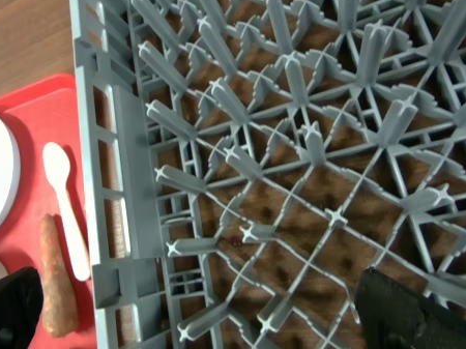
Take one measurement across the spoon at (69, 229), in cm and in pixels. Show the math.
True size ≈ 15.8 cm
Opposite edges: (52, 142), (80, 279)
Size in the image = √((80 − 52)² + (279 − 142)²) = 140 px
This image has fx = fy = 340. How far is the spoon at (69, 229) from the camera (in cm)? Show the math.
Distance = focal length × true size ÷ size in the image = 340 × 15.8 ÷ 140 = 38.4 cm
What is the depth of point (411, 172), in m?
0.26
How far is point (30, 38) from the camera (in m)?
0.46
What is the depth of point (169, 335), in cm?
28.5
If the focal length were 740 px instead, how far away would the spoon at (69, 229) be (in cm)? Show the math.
Distance = focal length × true size ÷ size in the image = 740 × 15.8 ÷ 140 = 83.5 cm
